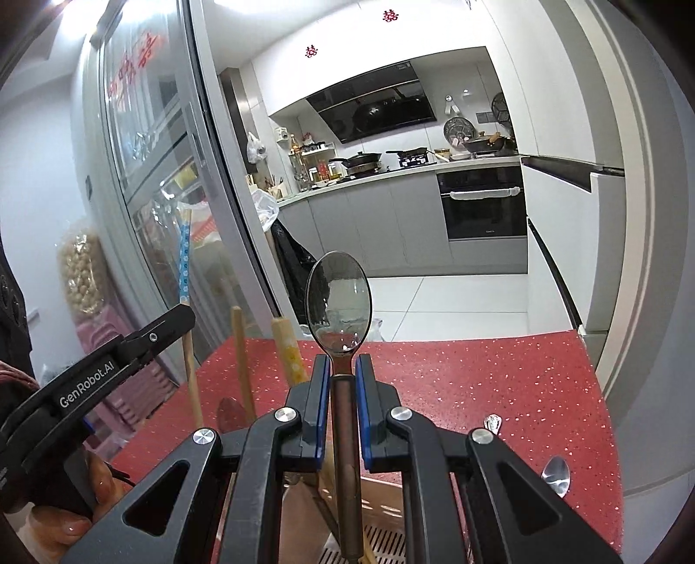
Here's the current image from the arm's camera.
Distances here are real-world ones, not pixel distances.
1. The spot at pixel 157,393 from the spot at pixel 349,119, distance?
approx. 2439mm
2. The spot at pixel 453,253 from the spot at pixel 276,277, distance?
approx. 1457mm
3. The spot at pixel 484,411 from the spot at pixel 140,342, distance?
approx. 340mm
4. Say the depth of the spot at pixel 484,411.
approx. 269mm
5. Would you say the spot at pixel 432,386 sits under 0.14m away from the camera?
no
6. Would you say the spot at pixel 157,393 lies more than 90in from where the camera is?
no
